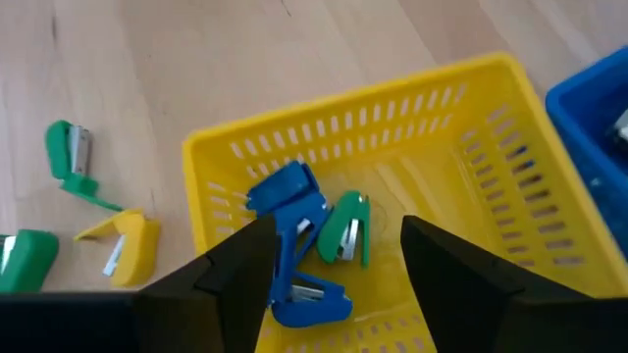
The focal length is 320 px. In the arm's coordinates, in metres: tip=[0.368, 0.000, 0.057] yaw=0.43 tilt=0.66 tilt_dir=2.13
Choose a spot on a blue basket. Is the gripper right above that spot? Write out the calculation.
Blue basket: pixel (587, 101)
Spot straight below the gripper: (344, 245)
Error right in the image ≈ 0.133 m
Error up in the image ≈ 0.076 m
Image right, in the arm's axes = (cos(yaw), sin(yaw)) = (cos(0.43), sin(0.43)) = (0.909, 0.417)
Image up, in the arm's axes = (-sin(yaw), cos(yaw)) = (-0.417, 0.909)
Move = error right × image right + error up × image up = 0.133 × (0.909, 0.417) + 0.076 × (-0.417, 0.909) = (0.089, 0.125) m
Goal = tip + move = (0.368, 0.000) + (0.089, 0.125) = (0.457, 0.125) m
Length of the move = √(0.089² + 0.125²) = 0.153 m
Lined up (within 0.02 m)? 0.153 ≥ 0.02, so no
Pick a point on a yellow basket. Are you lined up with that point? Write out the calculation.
Yellow basket: pixel (437, 140)
Spot straight below the gripper: (344, 245)
Error right in the image ≈ 0.056 m
Error up in the image ≈ 0.062 m
Image right, in the arm's axes = (cos(yaw), sin(yaw)) = (cos(0.43), sin(0.43)) = (0.909, 0.417)
Image up, in the arm's axes = (-sin(yaw), cos(yaw)) = (-0.417, 0.909)
Move = error right × image right + error up × image up = 0.056 × (0.909, 0.417) + 0.062 × (-0.417, 0.909) = (0.025, 0.080) m
Goal = tip + move = (0.368, 0.000) + (0.025, 0.080) = (0.393, 0.080) m
Length of the move = √(0.025² + 0.080²) = 0.084 m
Lined up (within 0.02 m)? 0.084 ≥ 0.02, so no
